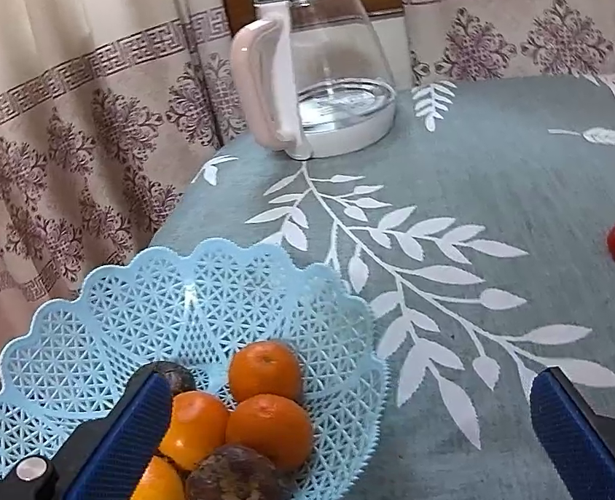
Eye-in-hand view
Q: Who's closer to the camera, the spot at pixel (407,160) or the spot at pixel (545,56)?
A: The spot at pixel (407,160).
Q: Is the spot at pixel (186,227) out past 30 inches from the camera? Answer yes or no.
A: No.
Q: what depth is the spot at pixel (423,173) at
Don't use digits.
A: Sixteen inches.
